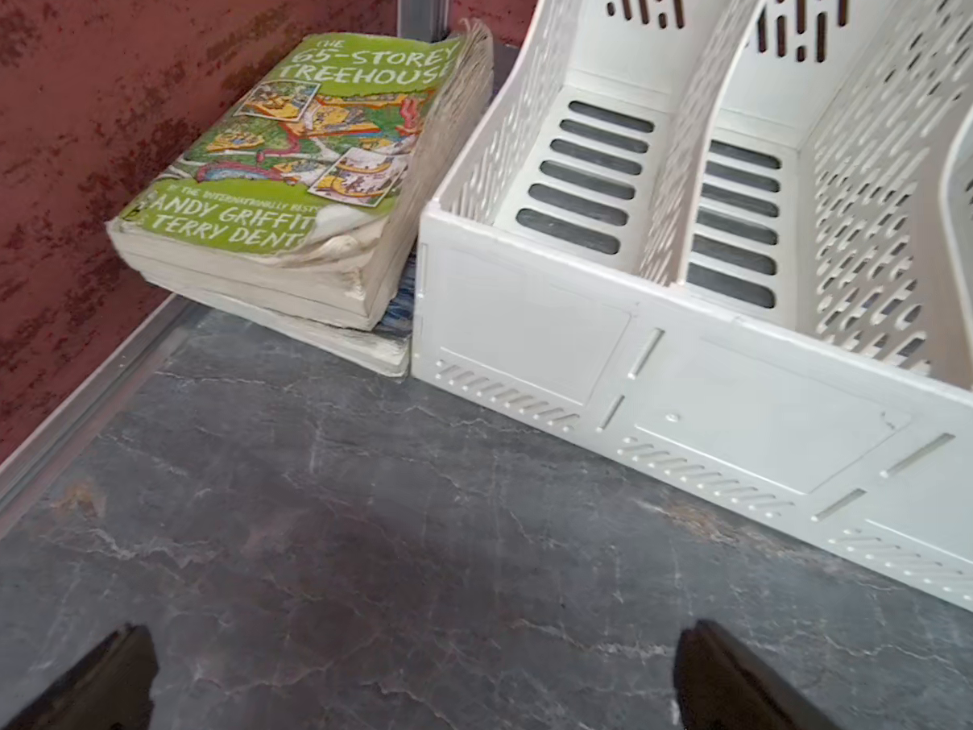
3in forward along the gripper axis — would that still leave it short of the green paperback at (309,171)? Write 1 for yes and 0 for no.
1
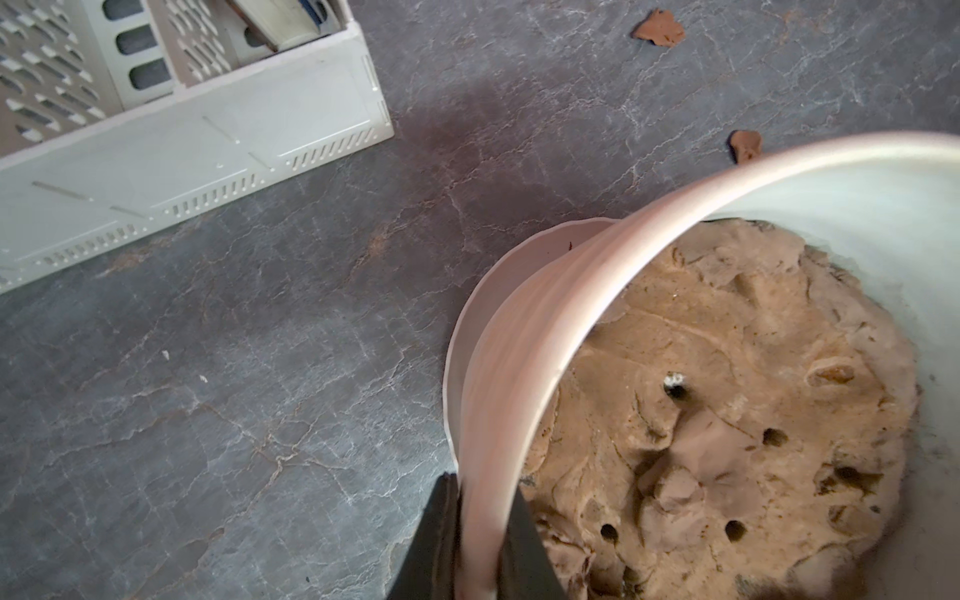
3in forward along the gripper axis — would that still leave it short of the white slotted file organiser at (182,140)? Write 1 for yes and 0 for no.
1
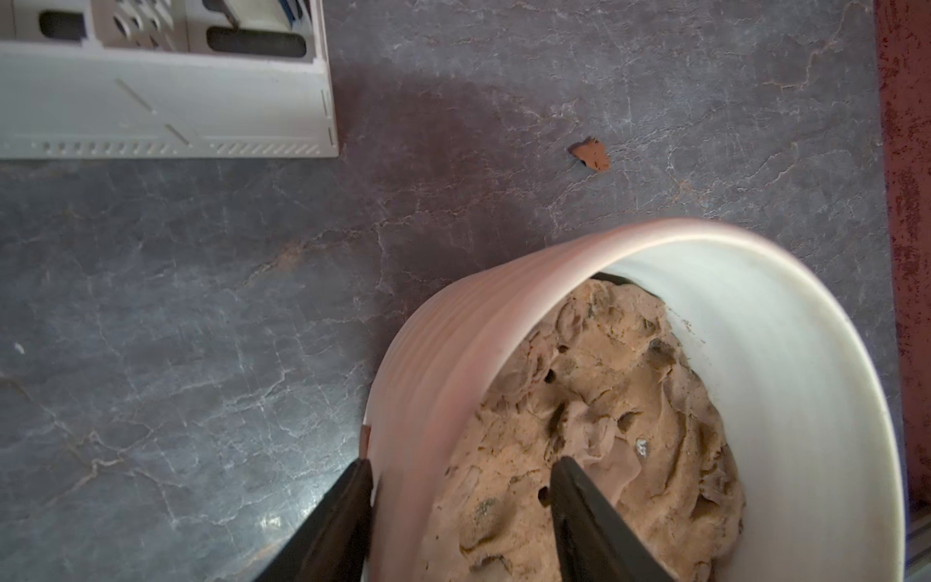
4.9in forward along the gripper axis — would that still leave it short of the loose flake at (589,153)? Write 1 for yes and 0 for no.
1
